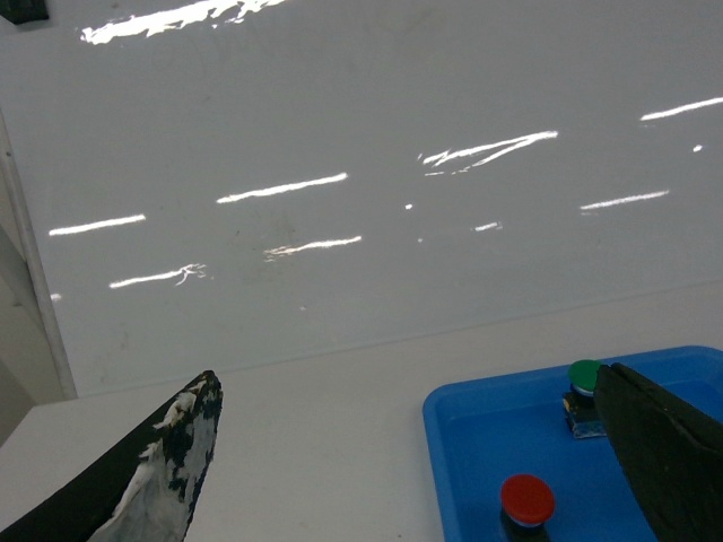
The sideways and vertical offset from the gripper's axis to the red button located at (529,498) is 0.107 m to the right and 0.239 m down.
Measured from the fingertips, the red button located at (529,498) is 0.291 m away.
